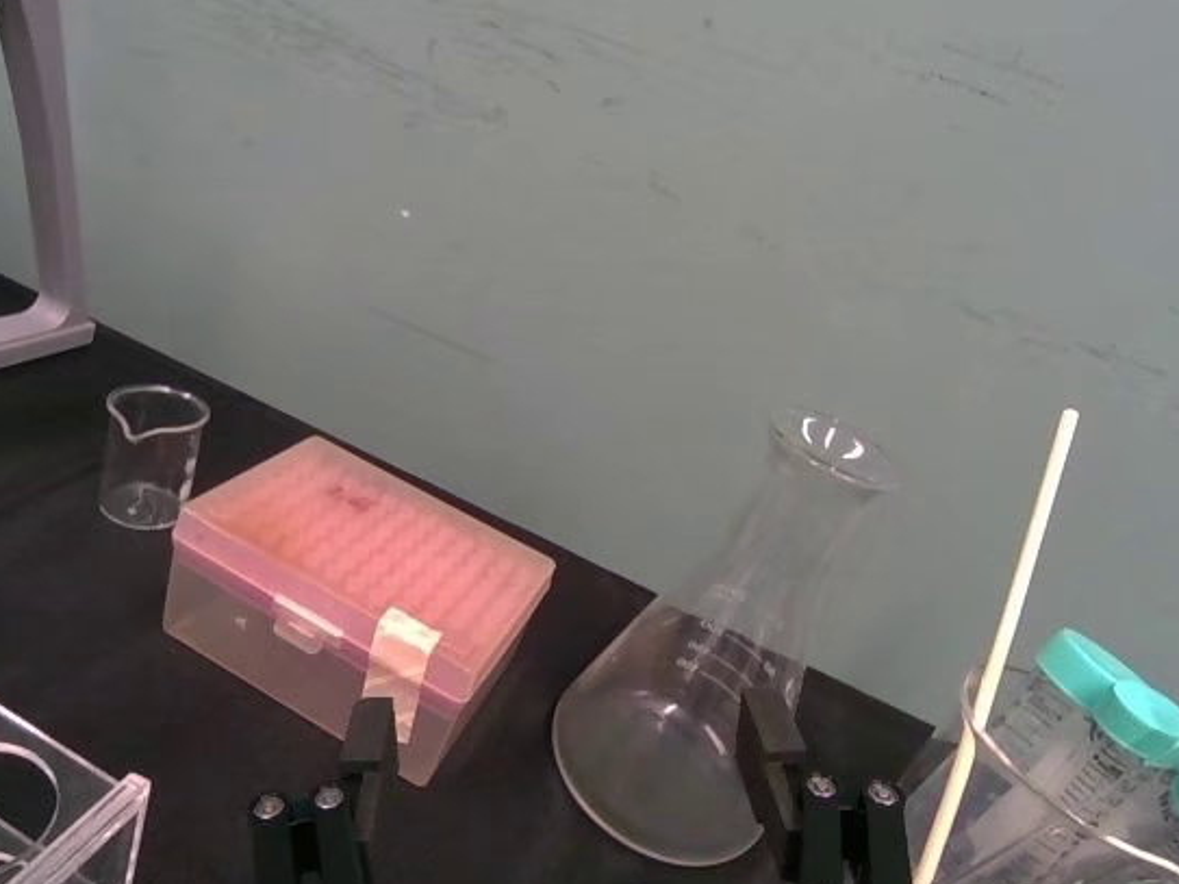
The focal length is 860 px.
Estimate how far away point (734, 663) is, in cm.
26.6
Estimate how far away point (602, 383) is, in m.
0.683
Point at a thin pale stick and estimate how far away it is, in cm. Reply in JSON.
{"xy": [1008, 609], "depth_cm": 28.0}
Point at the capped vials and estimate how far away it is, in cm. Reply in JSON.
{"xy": [1114, 700], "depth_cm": 24.6}
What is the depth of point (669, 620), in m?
0.281
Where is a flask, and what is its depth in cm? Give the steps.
Location: (693, 696)
Edge pixels: (630, 848), (790, 417)
Apparent span = √((790 − 630)² + (848 − 417)²) = 460 px
True span ≈ 15.3 cm
Depth = focal length × true span ÷ apparent span = 860 × 15.3 ÷ 460 = 28.6 cm
